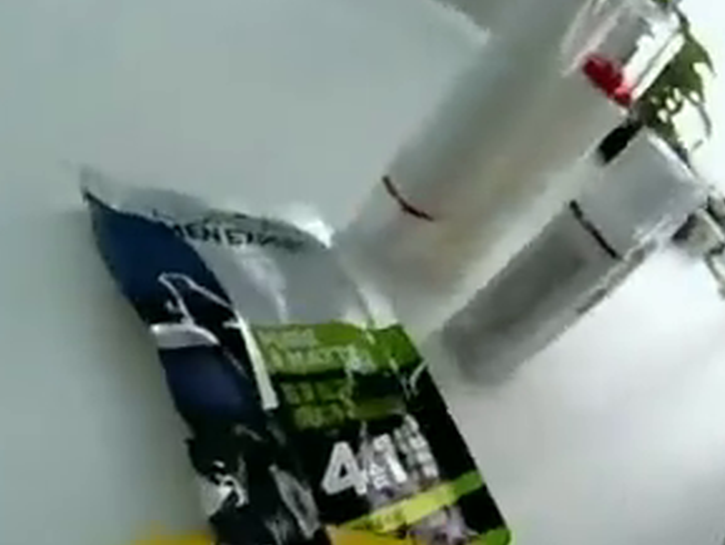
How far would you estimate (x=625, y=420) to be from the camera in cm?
29.0

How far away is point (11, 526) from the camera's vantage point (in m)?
0.087

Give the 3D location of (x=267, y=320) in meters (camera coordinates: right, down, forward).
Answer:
(-0.030, 0.015, 0.167)

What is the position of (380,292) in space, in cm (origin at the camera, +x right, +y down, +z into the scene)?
(0.7, 0.8, 21.8)

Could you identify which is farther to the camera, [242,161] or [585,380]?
[585,380]

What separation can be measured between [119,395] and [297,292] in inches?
2.95

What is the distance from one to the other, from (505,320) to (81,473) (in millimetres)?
157

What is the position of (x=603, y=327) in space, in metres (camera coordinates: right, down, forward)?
(0.177, 0.037, 0.357)

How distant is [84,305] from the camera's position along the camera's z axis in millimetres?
136

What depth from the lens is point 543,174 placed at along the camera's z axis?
0.741 ft

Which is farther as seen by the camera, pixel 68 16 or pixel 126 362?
pixel 68 16

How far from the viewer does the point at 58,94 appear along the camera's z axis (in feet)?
0.623

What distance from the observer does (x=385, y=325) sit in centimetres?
19.9

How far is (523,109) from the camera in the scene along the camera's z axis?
185mm

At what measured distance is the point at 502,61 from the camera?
0.173m

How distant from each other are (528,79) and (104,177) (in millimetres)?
156

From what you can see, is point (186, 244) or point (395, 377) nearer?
point (186, 244)

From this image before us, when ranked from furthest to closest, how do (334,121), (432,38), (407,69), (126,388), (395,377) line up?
(432,38) → (407,69) → (334,121) → (395,377) → (126,388)

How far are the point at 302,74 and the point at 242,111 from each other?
0.097 meters

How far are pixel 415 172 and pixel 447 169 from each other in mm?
13

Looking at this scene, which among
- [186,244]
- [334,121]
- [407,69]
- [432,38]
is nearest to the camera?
[186,244]

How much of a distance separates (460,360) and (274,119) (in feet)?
0.511

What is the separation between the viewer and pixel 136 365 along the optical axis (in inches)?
5.27
